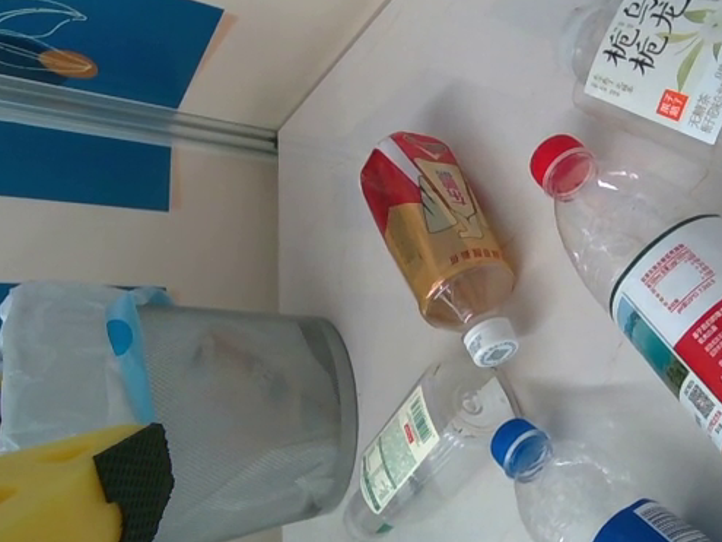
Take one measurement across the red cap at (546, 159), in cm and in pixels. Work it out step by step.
Real span: about 2.9 cm
Endpoints: (532, 173), (572, 136)
Span in pixels = sqrt((572 - 532)^2 + (173 - 136)^2) = 54 px
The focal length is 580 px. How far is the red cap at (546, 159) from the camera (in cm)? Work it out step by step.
Depth = focal length * real span / span in pixels = 580 * 2.9 / 54 = 31.1 cm
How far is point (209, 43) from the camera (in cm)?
66.2
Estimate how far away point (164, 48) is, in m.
0.665
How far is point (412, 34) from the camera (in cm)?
52.7
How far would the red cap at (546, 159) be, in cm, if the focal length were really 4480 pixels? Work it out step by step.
Depth = focal length * real span / span in pixels = 4480 * 2.9 / 54 = 240.6 cm
